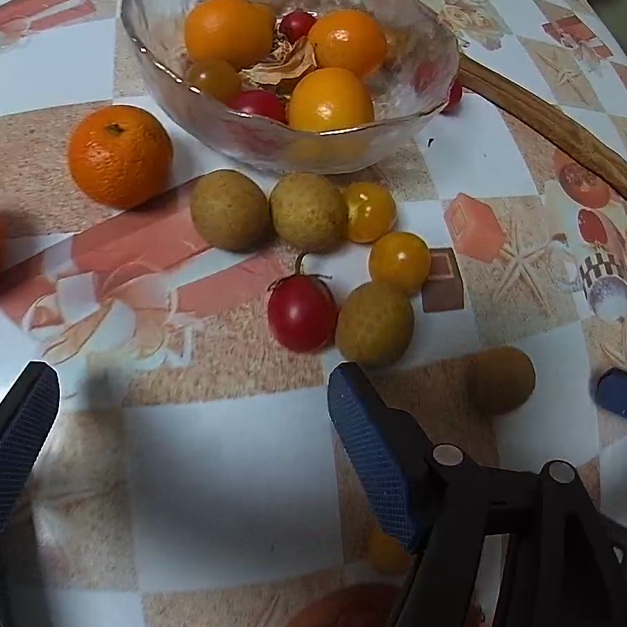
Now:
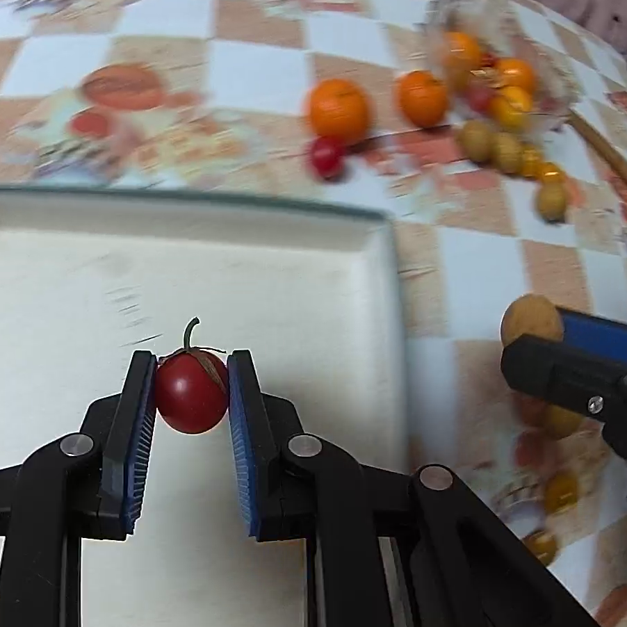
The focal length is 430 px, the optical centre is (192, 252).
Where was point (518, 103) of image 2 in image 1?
[329, 106]
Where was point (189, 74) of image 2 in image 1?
out of view
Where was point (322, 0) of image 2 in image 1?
[38, 16]
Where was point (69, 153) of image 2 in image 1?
out of view
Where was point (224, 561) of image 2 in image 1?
out of view
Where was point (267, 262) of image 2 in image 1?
out of view
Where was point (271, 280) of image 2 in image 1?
out of view
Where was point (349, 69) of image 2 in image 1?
[30, 129]
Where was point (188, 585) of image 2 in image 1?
out of view
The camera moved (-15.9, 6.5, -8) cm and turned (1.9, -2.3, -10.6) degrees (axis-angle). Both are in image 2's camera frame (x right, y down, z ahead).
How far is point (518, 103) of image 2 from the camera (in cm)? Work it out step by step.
In image 1: (329, 106)
Lens distortion: too large to triangulate
Depth ≈ 21.3 cm
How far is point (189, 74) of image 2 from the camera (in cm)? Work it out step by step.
In image 1: out of view, so can't triangulate
Depth ≈ 24.9 cm
